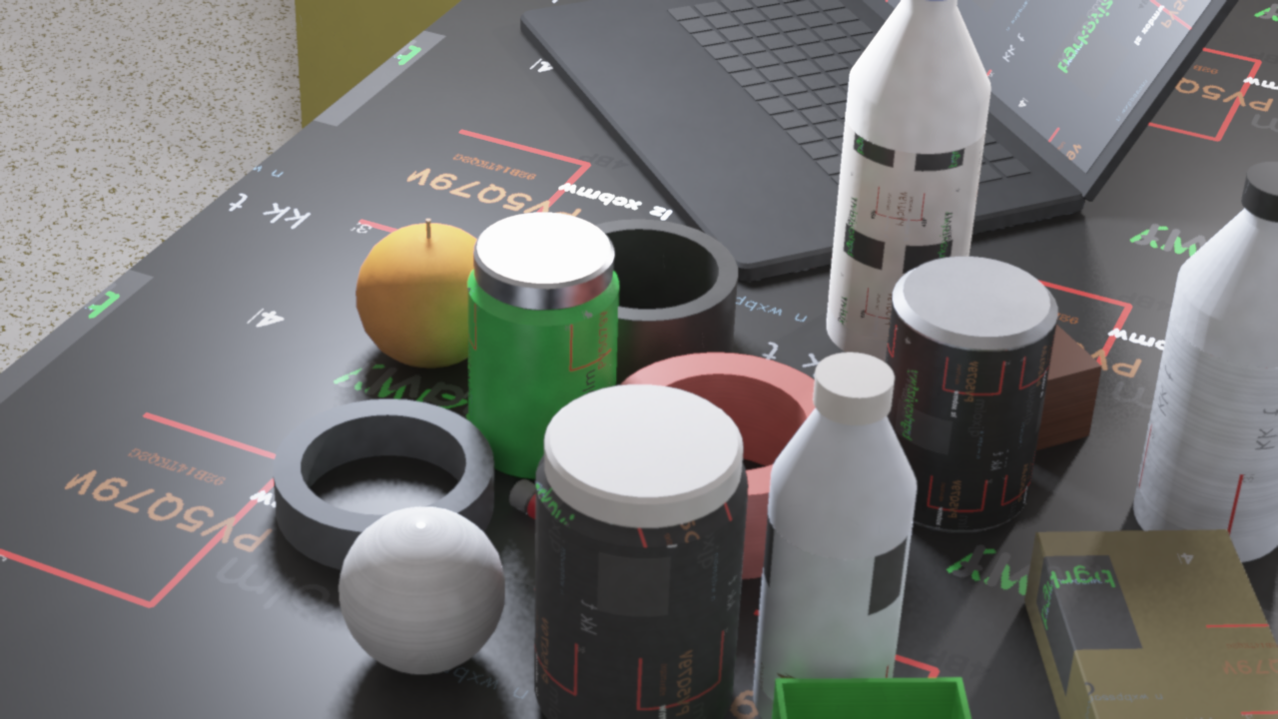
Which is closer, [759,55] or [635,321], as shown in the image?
[635,321]

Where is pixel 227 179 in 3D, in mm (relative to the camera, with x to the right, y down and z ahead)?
(-486, -213, 2716)

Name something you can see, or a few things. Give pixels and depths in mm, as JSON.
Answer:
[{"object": "can", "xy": [969, 386], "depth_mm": 1015}, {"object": "jar", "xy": [537, 330], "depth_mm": 1033}]

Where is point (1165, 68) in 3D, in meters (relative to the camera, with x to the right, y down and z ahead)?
(0.294, -0.163, 1.286)

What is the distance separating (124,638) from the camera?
98.9cm

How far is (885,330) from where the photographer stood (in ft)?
3.825

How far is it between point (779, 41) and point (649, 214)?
211 millimetres

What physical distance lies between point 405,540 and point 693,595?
0.128 m

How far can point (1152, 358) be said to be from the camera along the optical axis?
1.192 meters

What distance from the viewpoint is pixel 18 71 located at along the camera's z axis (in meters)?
2.920

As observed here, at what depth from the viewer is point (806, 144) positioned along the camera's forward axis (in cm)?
134.2

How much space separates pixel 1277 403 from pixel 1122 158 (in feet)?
1.062

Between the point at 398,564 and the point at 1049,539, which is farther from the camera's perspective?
the point at 1049,539

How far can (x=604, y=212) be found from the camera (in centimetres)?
129.5

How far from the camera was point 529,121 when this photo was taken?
4.523ft

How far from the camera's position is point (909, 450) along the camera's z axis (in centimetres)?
104.8

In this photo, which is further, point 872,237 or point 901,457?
point 872,237

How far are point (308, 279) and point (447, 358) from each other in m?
0.127
